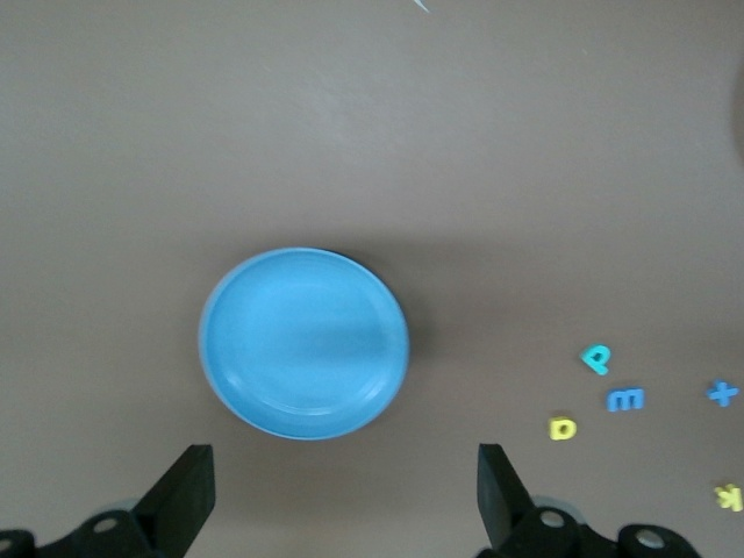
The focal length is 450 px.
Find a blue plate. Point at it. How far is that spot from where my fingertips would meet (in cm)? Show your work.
Where the fingertips would meet: pixel (347, 454), depth ≈ 16.4 cm
Blue plate: pixel (303, 334), depth ≈ 45.0 cm
Forward = object depth - fingertip depth = 45.0 - 16.4 = 28.6 cm
Right of the fingertips ≈ -6.1 cm
Down from the fingertips ≈ -1.2 cm
Straight-line distance = sqrt(forward^2 + right^2 + down^2) = sqrt(28.6^2 + (-6.1)^2 + (-1.2)^2) = 29.3 cm
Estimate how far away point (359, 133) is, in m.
0.408
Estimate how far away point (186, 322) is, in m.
0.447
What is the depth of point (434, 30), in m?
0.389
